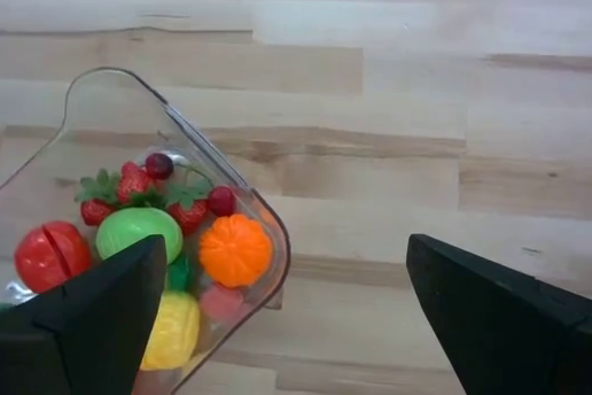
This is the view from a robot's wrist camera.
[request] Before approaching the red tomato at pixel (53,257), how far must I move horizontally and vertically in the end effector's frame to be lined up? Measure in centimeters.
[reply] In the end effector's frame, pointing the fingers straight at the red tomato at pixel (53,257) calls for a shift of 16.4 cm to the left and 8.8 cm down.
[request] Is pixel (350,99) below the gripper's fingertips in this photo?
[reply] No.
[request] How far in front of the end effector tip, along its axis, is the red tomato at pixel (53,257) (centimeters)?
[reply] It's 14.0 cm.
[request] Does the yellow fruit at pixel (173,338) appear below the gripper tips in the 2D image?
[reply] Yes.
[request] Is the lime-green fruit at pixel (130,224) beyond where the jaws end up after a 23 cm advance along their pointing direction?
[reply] no
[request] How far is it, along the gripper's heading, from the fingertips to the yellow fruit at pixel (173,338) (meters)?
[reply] That'd be 0.101 m.
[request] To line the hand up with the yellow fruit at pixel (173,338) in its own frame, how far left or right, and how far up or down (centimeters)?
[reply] Aligning the claw with the yellow fruit at pixel (173,338) in gripper coordinates takes 7.0 cm to the left and 12.5 cm down.
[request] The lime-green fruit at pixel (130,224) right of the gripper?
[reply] no
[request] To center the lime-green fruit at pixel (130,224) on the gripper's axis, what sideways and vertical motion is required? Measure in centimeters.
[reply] The sideways and vertical offset from the gripper's axis to the lime-green fruit at pixel (130,224) is 10.4 cm to the left and 6.1 cm down.
